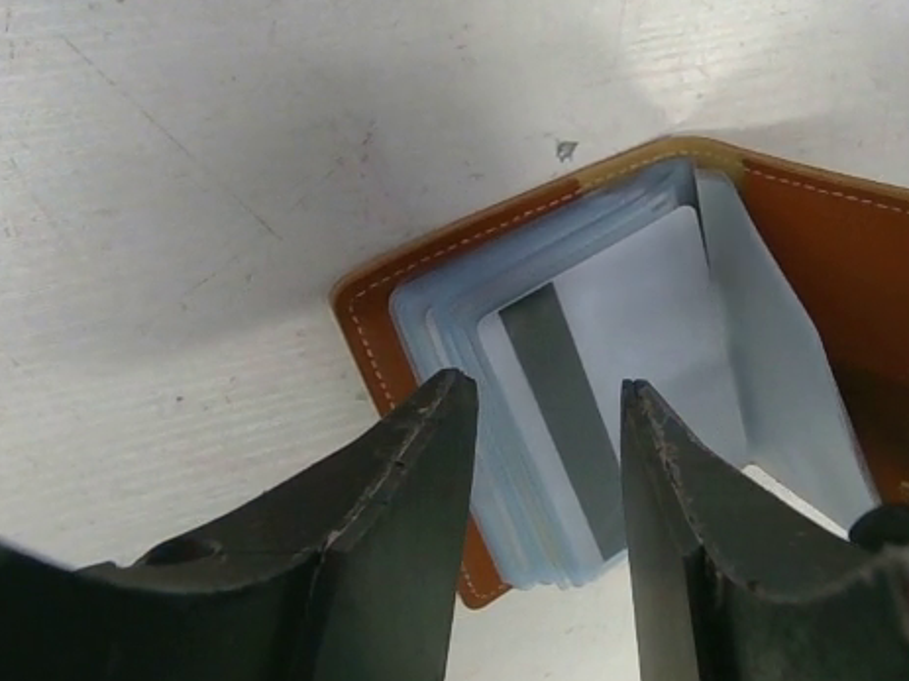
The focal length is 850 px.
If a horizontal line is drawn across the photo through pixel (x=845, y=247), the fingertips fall below it.
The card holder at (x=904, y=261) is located 7.3 centimeters from the end effector's fingertips.
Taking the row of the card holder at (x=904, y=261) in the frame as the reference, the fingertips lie below it.
